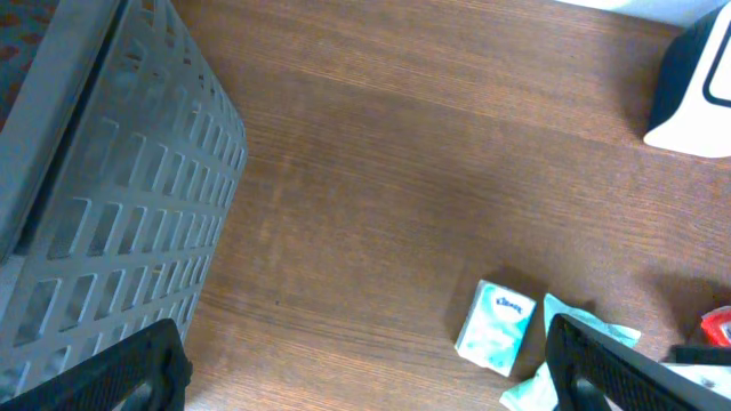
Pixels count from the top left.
Between pixel [105, 250] and pixel [284, 371], which is nearer the lens? pixel [105, 250]
how far is it pixel [478, 151] to pixel [410, 42] 14.2 centimetres
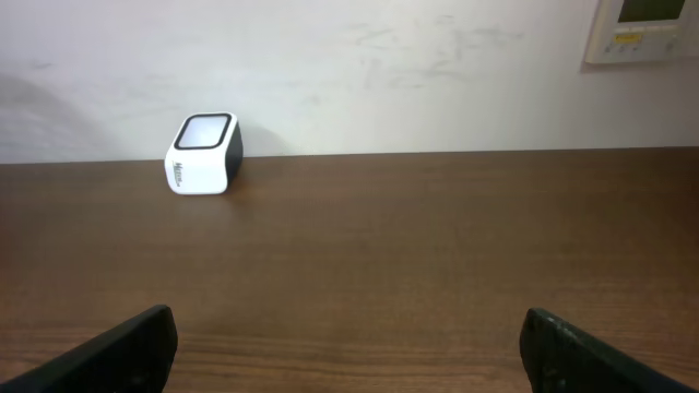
Between pixel [340, 83] and pixel [309, 292], which is nearer the lens? pixel [309, 292]
how far is it pixel [502, 286] to pixel [32, 28] 76.6 centimetres
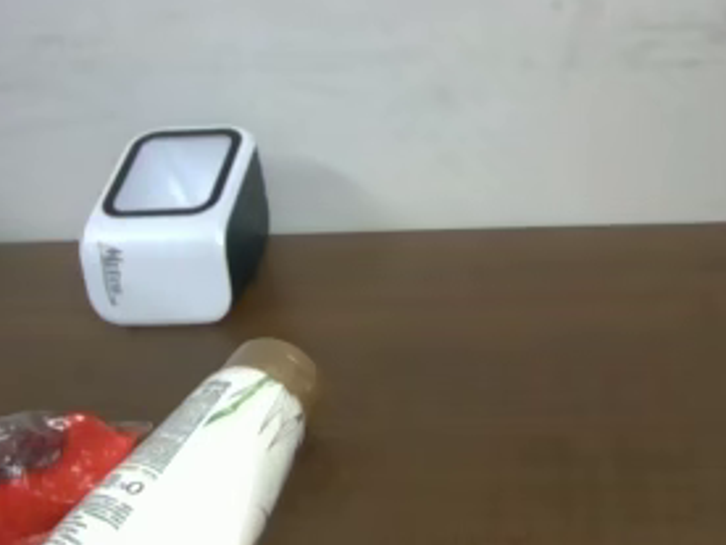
Between pixel [1, 364] and pixel [640, 435], which is nearer the lens? pixel [640, 435]
how far is it pixel [351, 246] to pixel [474, 306] 13.7 centimetres
